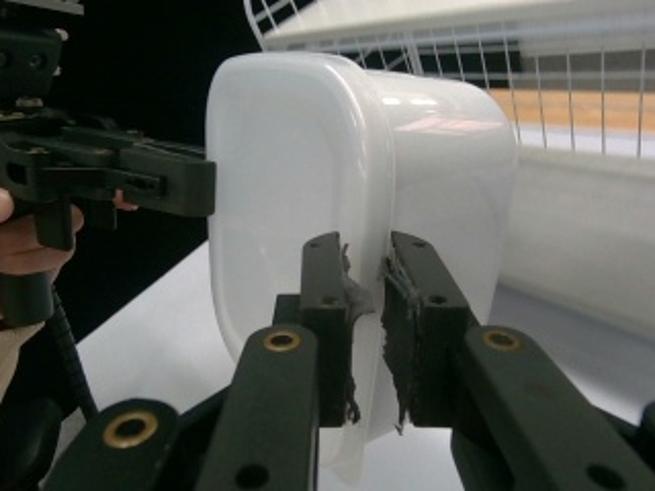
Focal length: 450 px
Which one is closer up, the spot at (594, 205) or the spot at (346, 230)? spot at (346, 230)
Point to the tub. (303, 154)
